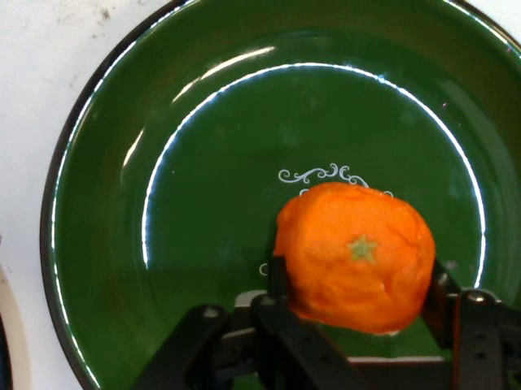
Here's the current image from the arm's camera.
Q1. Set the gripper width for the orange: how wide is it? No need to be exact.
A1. 6 centimeters wide.

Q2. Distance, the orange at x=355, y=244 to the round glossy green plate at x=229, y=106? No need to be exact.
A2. Best guess: 10 centimeters.

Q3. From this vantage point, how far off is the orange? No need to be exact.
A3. The orange sits about 16 centimeters away.

